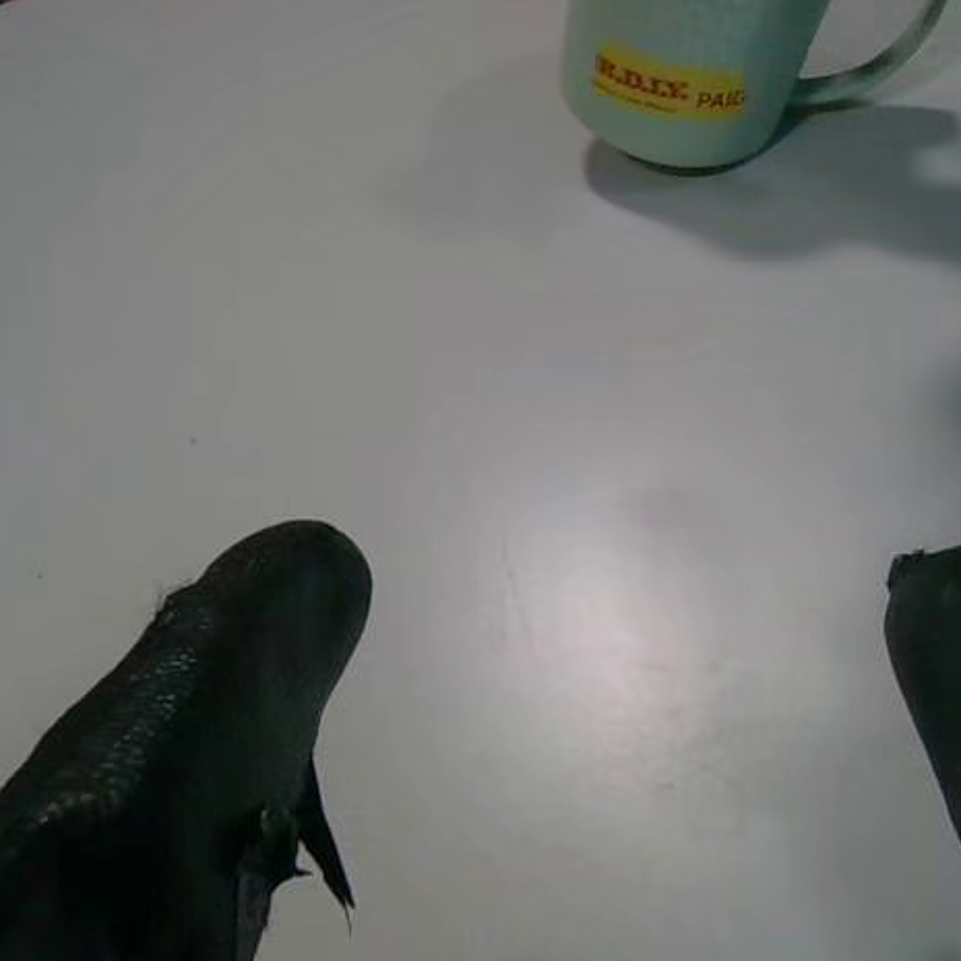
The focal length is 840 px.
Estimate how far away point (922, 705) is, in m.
0.095
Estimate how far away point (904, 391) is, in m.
0.217
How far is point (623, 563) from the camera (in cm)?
20.8
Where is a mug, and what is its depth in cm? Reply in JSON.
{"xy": [689, 83], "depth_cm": 23.5}
